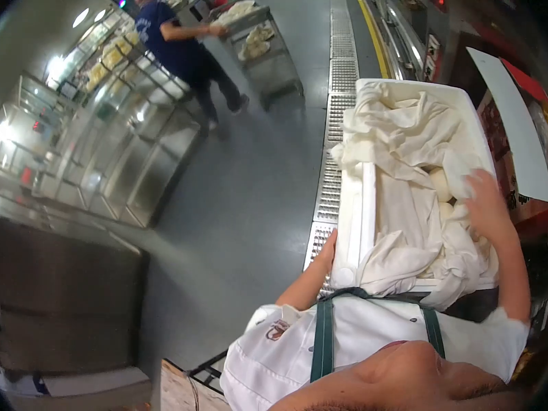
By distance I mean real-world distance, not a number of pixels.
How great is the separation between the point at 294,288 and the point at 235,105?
67.46 inches

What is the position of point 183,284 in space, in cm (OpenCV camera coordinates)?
(-77.7, 68.4, 161.9)

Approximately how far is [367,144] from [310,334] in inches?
14.32

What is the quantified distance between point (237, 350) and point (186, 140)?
6.333ft

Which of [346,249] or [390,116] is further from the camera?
[346,249]

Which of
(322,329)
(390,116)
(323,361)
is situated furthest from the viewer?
(390,116)

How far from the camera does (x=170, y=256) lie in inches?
63.12

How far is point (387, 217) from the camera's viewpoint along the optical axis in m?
0.388

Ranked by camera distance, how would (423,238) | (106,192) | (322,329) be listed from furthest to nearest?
1. (106,192)
2. (423,238)
3. (322,329)

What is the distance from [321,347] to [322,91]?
186.6 cm

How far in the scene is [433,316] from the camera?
0.220 meters

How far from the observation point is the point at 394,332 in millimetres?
212

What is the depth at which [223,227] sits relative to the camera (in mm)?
1497

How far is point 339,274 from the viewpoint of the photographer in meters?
0.526

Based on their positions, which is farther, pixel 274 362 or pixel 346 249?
pixel 346 249

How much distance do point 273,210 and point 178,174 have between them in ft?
3.035

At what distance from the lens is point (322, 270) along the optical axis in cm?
51.2

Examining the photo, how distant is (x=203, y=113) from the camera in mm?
1744

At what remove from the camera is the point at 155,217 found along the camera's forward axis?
5.397 feet

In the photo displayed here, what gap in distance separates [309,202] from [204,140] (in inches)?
42.25

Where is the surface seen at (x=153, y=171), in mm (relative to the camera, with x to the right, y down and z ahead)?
(-1139, -331, 1751)

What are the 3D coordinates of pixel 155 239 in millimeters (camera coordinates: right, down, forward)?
(-1037, 294, 1631)

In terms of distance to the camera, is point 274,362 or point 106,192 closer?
point 274,362
